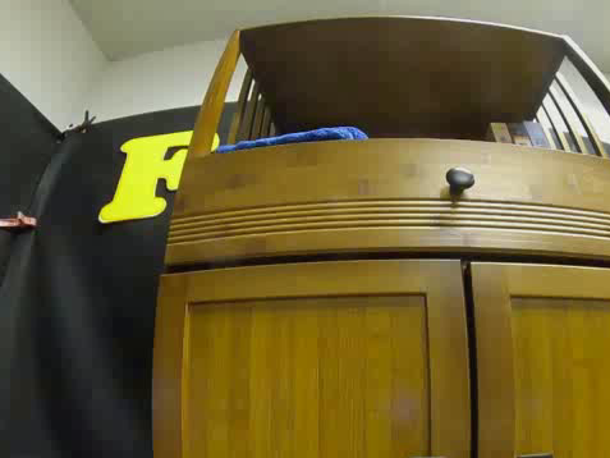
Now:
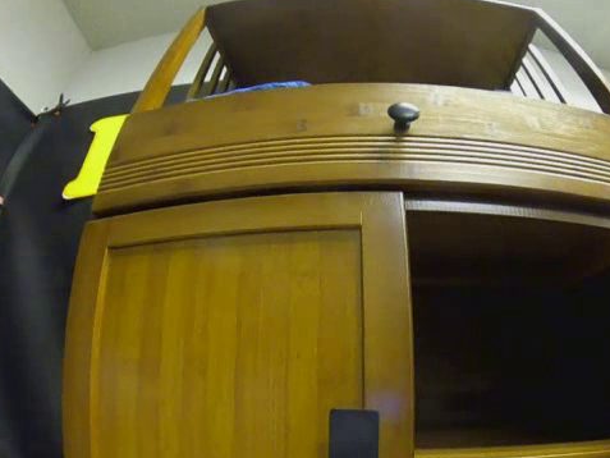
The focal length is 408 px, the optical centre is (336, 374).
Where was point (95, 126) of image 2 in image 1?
[126, 146]
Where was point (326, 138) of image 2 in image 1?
[388, 202]
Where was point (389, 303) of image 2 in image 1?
[451, 364]
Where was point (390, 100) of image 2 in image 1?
[444, 160]
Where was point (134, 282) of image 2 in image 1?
[218, 338]
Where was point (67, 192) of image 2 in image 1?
[103, 215]
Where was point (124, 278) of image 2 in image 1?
[207, 333]
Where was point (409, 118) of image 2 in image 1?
[465, 183]
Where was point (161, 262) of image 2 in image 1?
[243, 321]
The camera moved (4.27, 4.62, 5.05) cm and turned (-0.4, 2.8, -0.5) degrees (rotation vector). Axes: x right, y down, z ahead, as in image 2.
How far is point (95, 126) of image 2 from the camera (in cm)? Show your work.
In image 1: (126, 146)
Lens distortion: too large to triangulate
Estimated depth ≈ 77.3 cm
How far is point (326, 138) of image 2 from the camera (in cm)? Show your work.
In image 1: (388, 202)
Lens distortion: too large to triangulate
Estimated depth ≈ 29.9 cm
